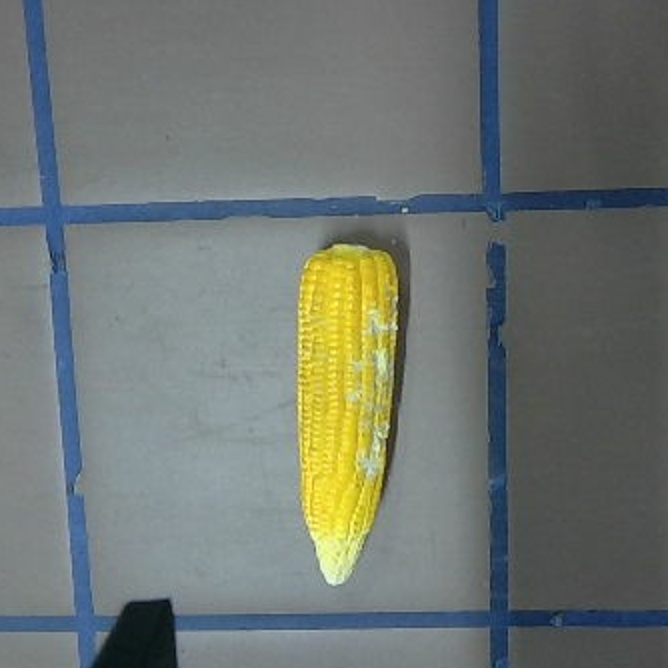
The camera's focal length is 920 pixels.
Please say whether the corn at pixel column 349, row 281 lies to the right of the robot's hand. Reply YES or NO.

NO.

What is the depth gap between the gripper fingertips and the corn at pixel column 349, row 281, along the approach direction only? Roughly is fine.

It's 30 cm.

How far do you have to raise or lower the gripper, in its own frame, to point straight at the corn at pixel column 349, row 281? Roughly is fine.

It's 3 cm up in the gripper's frame.

